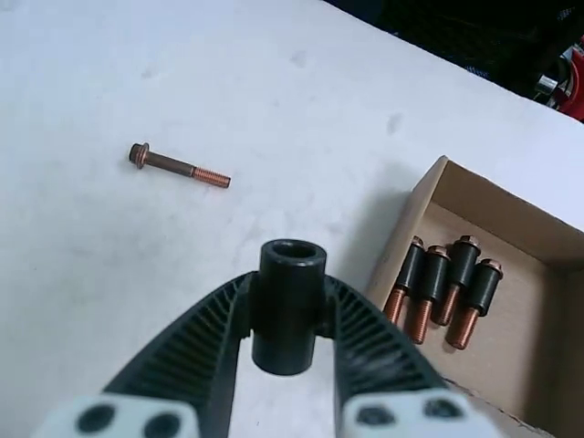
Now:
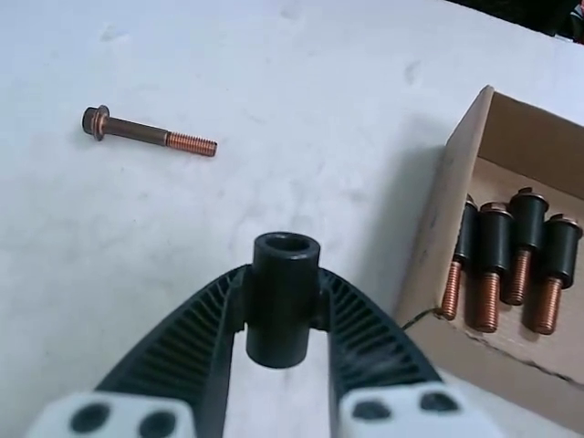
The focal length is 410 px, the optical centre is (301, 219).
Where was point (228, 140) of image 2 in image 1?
[239, 174]
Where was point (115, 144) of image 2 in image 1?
[152, 173]
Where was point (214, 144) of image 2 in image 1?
[228, 179]
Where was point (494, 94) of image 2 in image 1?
[447, 162]
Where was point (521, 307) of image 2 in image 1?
[446, 327]
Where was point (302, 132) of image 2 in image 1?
[298, 171]
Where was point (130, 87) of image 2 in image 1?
[164, 122]
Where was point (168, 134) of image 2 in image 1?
[194, 169]
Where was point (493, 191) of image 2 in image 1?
[442, 234]
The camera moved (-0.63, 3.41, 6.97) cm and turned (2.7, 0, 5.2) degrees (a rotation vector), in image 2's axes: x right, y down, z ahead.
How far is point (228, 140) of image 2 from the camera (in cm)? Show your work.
In image 1: (239, 174)
Lens distortion: small
Corrected for the turn = (239, 174) rotated by (-2.7, 0, -5.2) degrees = (236, 199)
Disparity in y = 199 - 140 = 59 px
Pixels from centre = 199 - 219 = -20 px
Depth = (focal length × move down - pixels from centre × move ahead) / disparity = (410 × 3.41 - (-20) × 6.97) / 59 = (1398.1 - (-139.4)) / 59 = 1537.5 / 59 = 26.1 cm
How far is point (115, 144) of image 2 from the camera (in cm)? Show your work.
In image 1: (152, 173)
Lens distortion: small
Corrected for the turn = (152, 173) rotated by (-2.7, 0, -5.2) degrees = (150, 206)
Disparity in y = 206 - 144 = 62 px
Pixels from centre = 206 - 219 = -13 px
Depth = (focal length × move down - pixels from centre × move ahead) / disparity = (410 × 3.41 - (-13) × 6.97) / 62 = (1398.1 - (-90.61)) / 62 = 1488.71 / 62 = 24.0 cm
